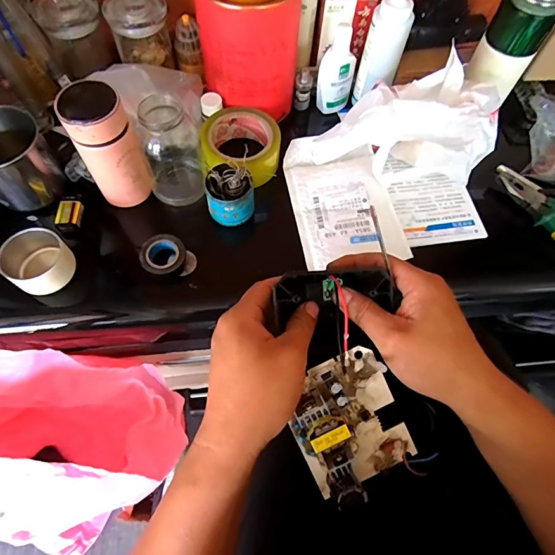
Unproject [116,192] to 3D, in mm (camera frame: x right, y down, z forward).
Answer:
(-198, -104, 474)

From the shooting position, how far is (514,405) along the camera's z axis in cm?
27.0

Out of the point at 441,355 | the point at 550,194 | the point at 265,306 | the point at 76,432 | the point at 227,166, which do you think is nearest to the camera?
the point at 441,355

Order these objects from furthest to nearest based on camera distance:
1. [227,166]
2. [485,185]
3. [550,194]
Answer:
1. [485,185]
2. [550,194]
3. [227,166]

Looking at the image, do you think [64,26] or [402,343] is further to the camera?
[64,26]

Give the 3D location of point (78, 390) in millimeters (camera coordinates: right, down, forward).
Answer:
(-287, 164, 557)

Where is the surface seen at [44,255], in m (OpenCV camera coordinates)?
(-0.272, -0.025, 0.449)

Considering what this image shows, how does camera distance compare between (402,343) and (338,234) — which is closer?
(402,343)

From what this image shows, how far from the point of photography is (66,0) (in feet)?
1.585

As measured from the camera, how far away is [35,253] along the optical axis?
44.2 centimetres

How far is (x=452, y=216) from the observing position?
501 mm

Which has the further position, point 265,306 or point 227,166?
point 227,166

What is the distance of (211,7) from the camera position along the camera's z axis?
17.15 inches

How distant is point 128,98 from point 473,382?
486 millimetres

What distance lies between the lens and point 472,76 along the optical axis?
51.0 cm

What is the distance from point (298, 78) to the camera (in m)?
0.547

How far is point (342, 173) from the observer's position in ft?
1.660

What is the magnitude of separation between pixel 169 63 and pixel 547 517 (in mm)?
653

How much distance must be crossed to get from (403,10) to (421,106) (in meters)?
0.162

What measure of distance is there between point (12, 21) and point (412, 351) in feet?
1.843

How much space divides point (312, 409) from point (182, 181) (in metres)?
0.320

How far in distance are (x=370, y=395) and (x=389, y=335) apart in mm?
56

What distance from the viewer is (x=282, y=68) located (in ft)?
1.637
